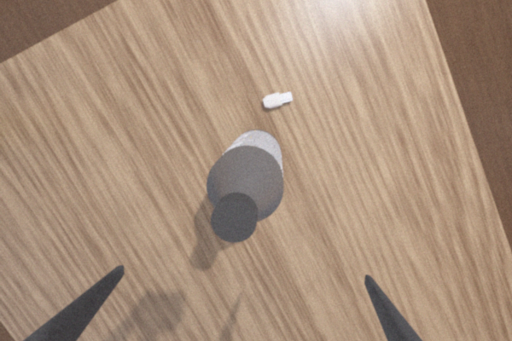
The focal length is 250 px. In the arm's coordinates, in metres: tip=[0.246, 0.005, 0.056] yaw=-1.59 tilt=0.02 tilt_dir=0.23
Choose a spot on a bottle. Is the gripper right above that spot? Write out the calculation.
Bottle: pixel (244, 179)
Where the gripper would land: (254, 216)
Offset right in the image: about -0.011 m
Offset up in the image: about 0.014 m
Image right, in the arm's axes = (cos(yaw), sin(yaw)) = (cos(-1.59), sin(-1.59)) = (-0.019, -1.000)
Image up, in the arm's axes = (-sin(yaw), cos(yaw)) = (1.000, -0.019)
Move = offset right * image right + offset up * image up = -0.011 * (-0.019, -1.000) + 0.014 * (1.000, -0.019) = (0.014, 0.011) m
New position = tip + move = (0.246, 0.005) + (0.014, 0.011) = (0.260, 0.016) m
Distance to move = sqrt(0.014^2 + 0.011^2) = 0.018 m
Lined up (within 0.02 m)? 0.018 < 0.02, so yes
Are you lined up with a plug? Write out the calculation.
Plug: pixel (276, 100)
Where the gripper would land: (254, 216)
Offset right in the image: about 0.012 m
Offset up in the image: about 0.072 m
Image right, in the arm's axes = (cos(yaw), sin(yaw)) = (cos(-1.59), sin(-1.59)) = (-0.019, -1.000)
Image up, in the arm's axes = (-sin(yaw), cos(yaw)) = (1.000, -0.019)
Move = offset right * image right + offset up * image up = 0.012 * (-0.019, -1.000) + 0.072 * (1.000, -0.019) = (0.072, -0.013) m
New position = tip + move = (0.246, 0.005) + (0.072, -0.013) = (0.318, -0.008) m
Distance to move = sqrt(0.072^2 + (-0.013)^2) = 0.073 m
Lined up (within 0.02 m)? 0.073 >= 0.02, so no
